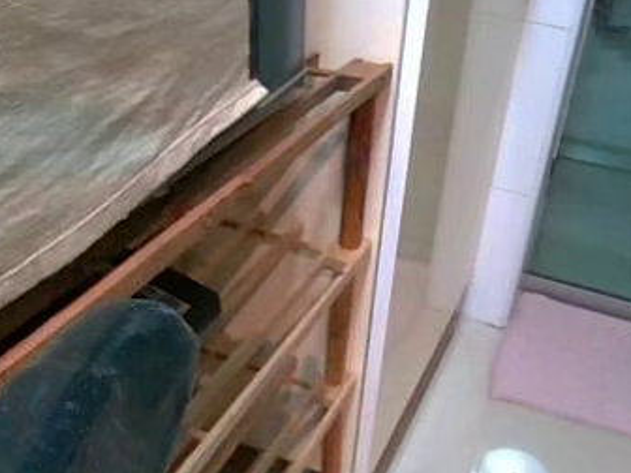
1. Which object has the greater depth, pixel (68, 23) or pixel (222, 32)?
Farther: pixel (222, 32)
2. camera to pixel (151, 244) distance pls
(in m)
It's 0.385 m away.
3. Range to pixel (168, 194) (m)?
It's 0.436 m away.
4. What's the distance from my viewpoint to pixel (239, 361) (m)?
Maybe 0.598 m.
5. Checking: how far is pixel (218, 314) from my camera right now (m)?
That's 0.615 m.
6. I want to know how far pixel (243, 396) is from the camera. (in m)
Estimated at 0.564 m.
